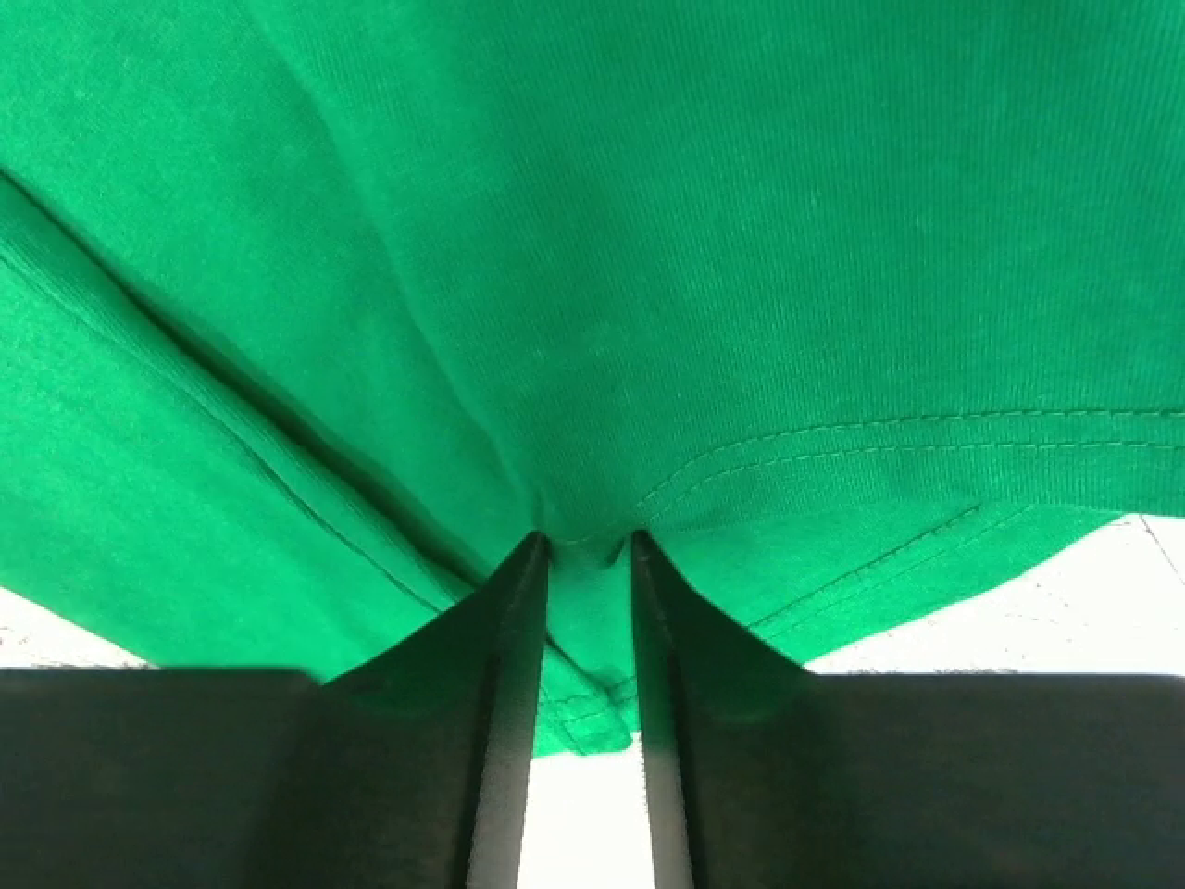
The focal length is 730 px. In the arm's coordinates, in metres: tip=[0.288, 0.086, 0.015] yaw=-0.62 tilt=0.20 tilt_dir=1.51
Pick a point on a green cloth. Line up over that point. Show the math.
Green cloth: at (384, 287)
Spot straight below the gripper: (586, 546)
Error right in the picture ~ -0.032 m
Error up in the picture ~ 0.056 m
Picture right, in the arm's axes = (cos(yaw), sin(yaw)) = (cos(-0.62), sin(-0.62)) = (0.814, -0.581)
Picture up, in the arm's axes = (-sin(yaw), cos(yaw)) = (0.581, 0.814)
Move = error right * picture right + error up * picture up = -0.032 * (0.814, -0.581) + 0.056 * (0.581, 0.814) = (0.006, 0.064) m
New position = tip + move = (0.288, 0.086) + (0.006, 0.064) = (0.294, 0.150) m
Length of the move = sqrt(0.006**2 + 0.064**2) = 0.064 m
Lined up before moving (within 0.02 m)? 0.064 >= 0.02, so no
